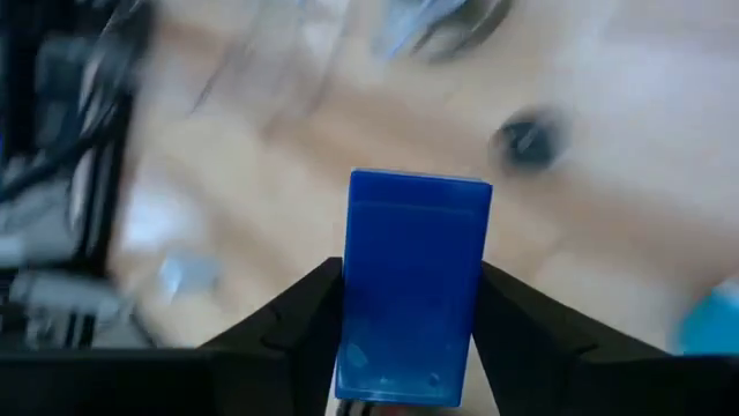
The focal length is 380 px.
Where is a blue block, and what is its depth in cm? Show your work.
Location: (417, 227)
Edges: (346, 283), (474, 294)
Apparent span = √((474 − 346)² + (294 − 283)²) = 128 px
Physical span ≈ 3.2 cm
Depth = focal length × physical span ÷ apparent span = 380 × 3.2 ÷ 128 = 9.5 cm
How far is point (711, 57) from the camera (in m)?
0.177
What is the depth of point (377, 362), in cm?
9.6
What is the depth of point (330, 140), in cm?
31.2
